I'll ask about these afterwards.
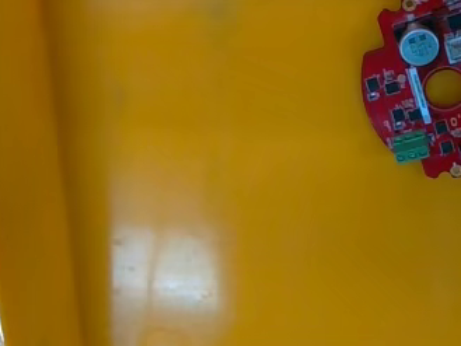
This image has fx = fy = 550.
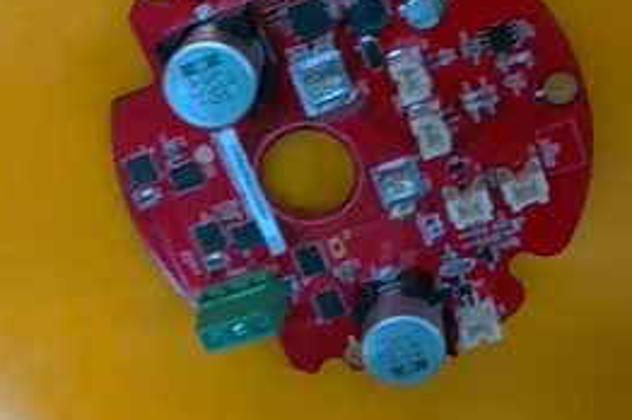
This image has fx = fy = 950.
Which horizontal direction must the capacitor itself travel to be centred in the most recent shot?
right
